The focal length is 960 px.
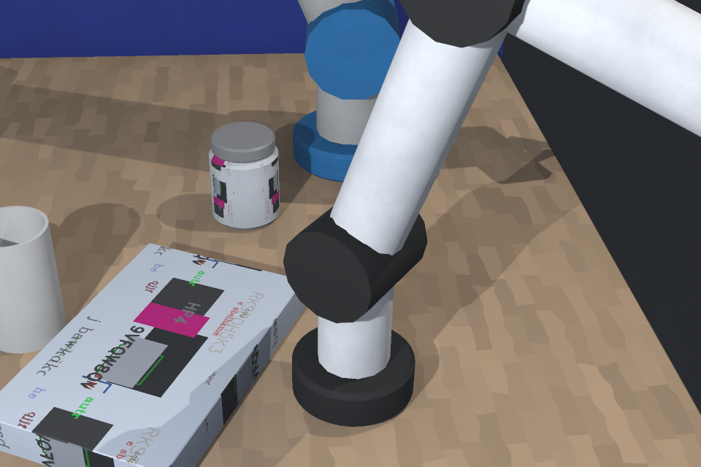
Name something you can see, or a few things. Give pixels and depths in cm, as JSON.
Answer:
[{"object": "jar", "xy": [244, 175], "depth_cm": 95.4}]

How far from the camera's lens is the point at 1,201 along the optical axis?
1.03m

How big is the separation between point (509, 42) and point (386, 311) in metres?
3.30

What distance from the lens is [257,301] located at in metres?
0.84

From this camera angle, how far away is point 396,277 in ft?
2.34

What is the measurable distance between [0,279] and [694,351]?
1.86 meters

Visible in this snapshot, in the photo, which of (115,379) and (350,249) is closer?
(350,249)

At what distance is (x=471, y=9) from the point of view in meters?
0.53

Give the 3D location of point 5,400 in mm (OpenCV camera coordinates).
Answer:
(-261, 126, 730)

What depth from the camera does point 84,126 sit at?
118.4 centimetres

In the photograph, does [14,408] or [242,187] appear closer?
[14,408]

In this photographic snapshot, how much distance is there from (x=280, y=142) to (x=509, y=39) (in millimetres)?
2915

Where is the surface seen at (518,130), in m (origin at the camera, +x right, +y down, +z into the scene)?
(0.209, -0.128, 1.199)

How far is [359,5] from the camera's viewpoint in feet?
3.25

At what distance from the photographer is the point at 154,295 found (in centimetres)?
84.4

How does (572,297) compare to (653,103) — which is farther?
(572,297)

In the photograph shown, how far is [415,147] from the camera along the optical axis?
619 millimetres

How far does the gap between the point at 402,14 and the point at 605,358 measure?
2.294 feet
